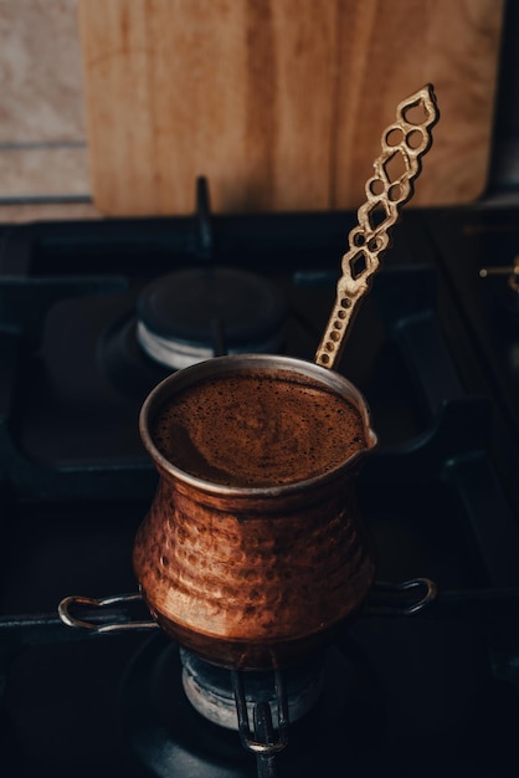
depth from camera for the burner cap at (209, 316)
74.1 cm
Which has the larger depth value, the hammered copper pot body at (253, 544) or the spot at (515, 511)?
the spot at (515, 511)
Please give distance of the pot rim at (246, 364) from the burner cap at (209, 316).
19.2 cm
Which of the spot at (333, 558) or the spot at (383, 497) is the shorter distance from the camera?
the spot at (333, 558)
